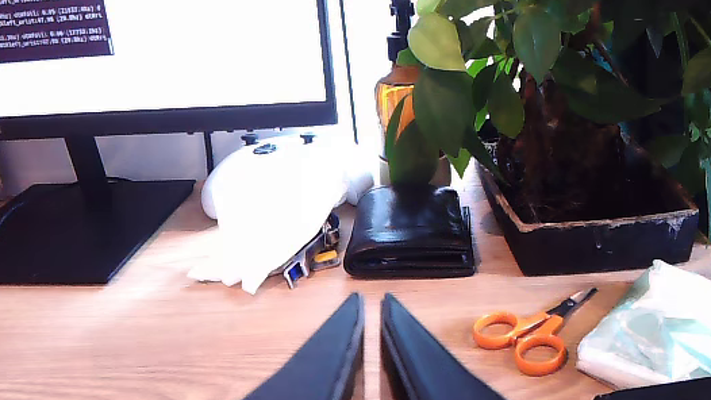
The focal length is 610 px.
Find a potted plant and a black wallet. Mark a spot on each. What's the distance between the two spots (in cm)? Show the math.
Potted plant: at (569, 181), depth ≈ 48.2 cm
Black wallet: at (407, 233), depth ≈ 45.1 cm
Gap in the image plane ≈ 13.4 cm
Depth gap = 48.2 − 45.1 = 3.1 cm
Straight-line distance = √(gap in the image plane² + depth gap²) = √(13.4² + 3.1²) = 13.8 cm
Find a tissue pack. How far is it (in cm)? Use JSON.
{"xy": [664, 322], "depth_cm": 31.8}
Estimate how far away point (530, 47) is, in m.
0.351
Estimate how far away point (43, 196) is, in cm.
63.2
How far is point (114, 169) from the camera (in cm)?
65.5
